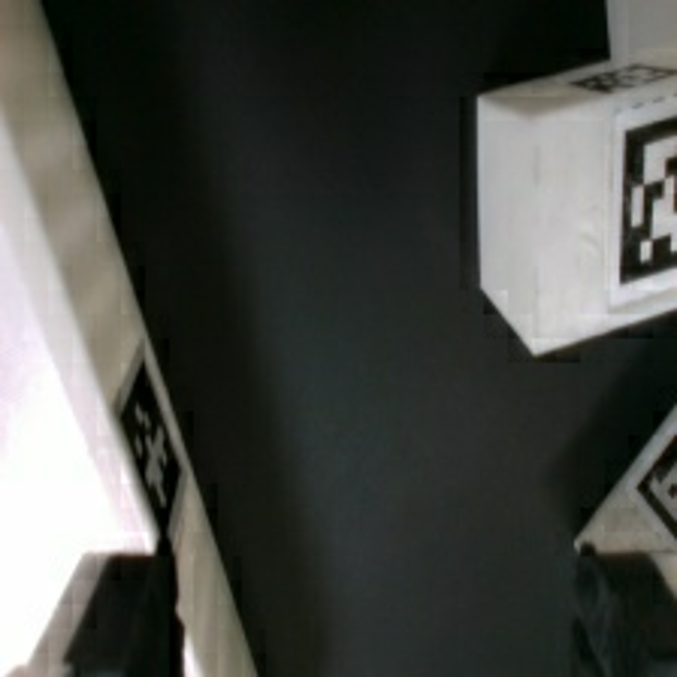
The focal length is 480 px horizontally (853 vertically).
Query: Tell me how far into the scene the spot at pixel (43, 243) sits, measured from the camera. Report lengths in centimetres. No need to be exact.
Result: ~9 cm.
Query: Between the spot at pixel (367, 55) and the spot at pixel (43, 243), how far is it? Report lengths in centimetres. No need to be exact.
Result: ~8 cm.
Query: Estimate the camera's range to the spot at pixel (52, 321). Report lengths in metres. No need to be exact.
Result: ~0.10 m.
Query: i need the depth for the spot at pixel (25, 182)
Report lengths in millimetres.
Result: ~90 mm.
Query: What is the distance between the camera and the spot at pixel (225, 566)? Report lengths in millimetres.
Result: ~143 mm.
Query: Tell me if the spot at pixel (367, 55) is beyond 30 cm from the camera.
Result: No.
